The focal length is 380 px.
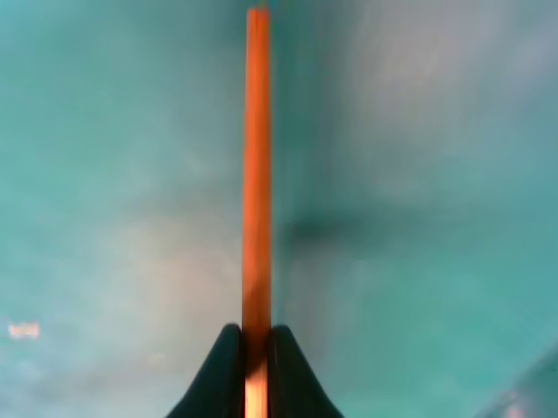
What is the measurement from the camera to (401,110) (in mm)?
112

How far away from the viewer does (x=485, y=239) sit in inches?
4.89

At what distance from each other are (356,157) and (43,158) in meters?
0.103

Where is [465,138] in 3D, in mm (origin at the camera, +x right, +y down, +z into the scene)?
(54, -21, 114)

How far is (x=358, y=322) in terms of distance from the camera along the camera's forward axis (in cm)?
13.7

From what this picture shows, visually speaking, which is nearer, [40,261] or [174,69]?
[174,69]

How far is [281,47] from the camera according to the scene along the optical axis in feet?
0.351

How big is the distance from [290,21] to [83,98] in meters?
0.067

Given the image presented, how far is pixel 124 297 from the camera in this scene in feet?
0.452

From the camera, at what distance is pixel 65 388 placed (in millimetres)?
155

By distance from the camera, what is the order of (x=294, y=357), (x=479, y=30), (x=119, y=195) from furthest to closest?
(x=119, y=195) > (x=479, y=30) > (x=294, y=357)

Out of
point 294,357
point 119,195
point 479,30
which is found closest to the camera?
point 294,357

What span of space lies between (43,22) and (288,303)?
0.392ft

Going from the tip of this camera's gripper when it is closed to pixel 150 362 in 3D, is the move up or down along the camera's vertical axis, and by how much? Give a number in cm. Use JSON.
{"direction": "down", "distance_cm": 2.7}

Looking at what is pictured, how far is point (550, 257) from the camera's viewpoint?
12.5 cm

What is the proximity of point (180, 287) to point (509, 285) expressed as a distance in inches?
4.40

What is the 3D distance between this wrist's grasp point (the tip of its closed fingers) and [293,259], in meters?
0.040

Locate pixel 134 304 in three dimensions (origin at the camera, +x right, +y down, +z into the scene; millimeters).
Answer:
(-55, 36, 138)

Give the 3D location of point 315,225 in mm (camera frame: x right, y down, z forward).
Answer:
(12, 6, 125)

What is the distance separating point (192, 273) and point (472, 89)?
105mm

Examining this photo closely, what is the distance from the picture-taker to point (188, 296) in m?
0.136

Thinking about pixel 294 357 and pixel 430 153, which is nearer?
pixel 294 357

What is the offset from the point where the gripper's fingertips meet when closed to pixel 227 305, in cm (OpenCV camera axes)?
(-1.3, 0.1, 4.2)

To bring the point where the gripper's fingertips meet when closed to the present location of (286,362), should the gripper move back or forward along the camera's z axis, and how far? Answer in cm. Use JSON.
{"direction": "back", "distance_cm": 2.3}

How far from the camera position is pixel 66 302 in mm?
140

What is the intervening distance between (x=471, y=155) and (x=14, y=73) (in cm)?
14.3

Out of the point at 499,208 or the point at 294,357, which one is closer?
the point at 294,357
